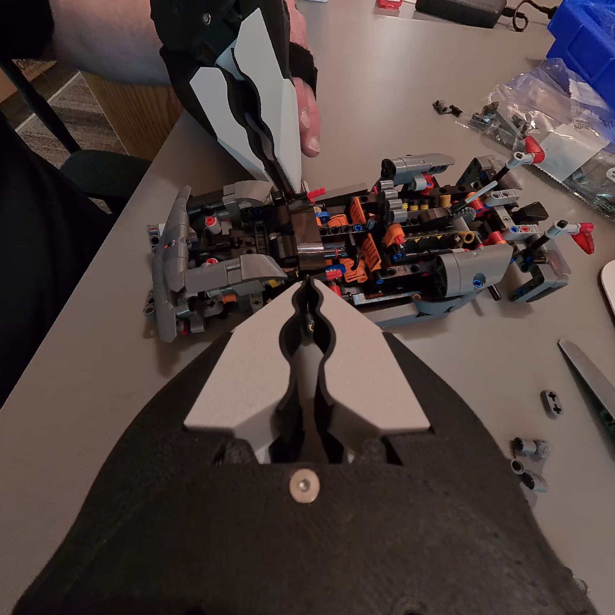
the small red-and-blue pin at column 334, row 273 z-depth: 6.1 inches.
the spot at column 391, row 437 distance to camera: 2.4 inches.
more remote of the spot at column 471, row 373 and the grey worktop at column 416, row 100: The grey worktop at column 416, row 100.
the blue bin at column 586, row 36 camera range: 11.5 inches.
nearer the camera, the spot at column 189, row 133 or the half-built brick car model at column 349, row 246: The half-built brick car model at column 349, row 246.
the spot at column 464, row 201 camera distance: 6.4 inches.
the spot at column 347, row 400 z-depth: 2.8 inches.
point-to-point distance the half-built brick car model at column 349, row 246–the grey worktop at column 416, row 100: 10.4 inches.
